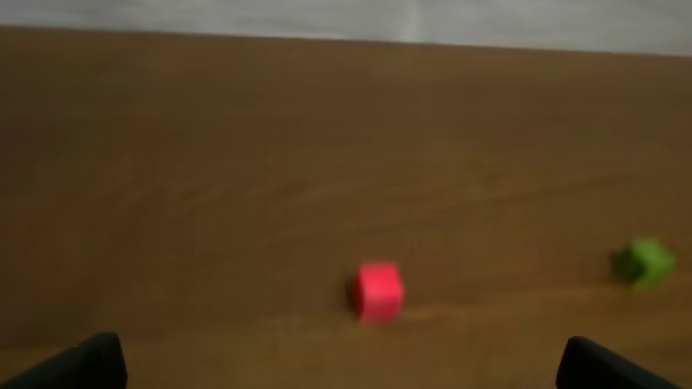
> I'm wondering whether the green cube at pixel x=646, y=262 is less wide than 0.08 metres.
Yes.
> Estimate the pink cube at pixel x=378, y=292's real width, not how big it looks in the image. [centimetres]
3.0
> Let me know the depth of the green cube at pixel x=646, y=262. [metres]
0.352
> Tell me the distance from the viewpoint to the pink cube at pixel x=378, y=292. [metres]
0.295
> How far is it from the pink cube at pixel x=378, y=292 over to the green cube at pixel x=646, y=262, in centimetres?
22.5
